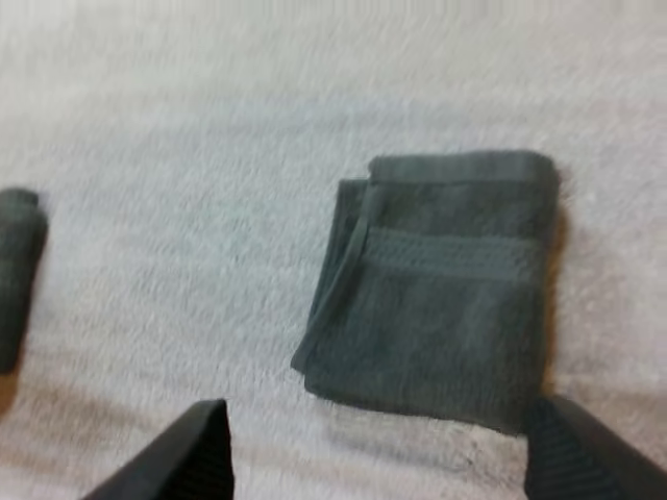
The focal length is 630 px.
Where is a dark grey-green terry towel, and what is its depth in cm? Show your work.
Pixel: (397, 285)
Edge pixels: (409, 413), (454, 155)
Size in pixels = √((454 - 409)² + (413 - 155)²) = 262 px
Real size ≈ 15.3 cm
Distance from the camera = focal length · real size / size in pixels = 630 · 15.3 / 262 = 36.8 cm
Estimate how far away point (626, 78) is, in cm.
37.5
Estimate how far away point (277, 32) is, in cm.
50.1
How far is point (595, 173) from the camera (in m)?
0.368
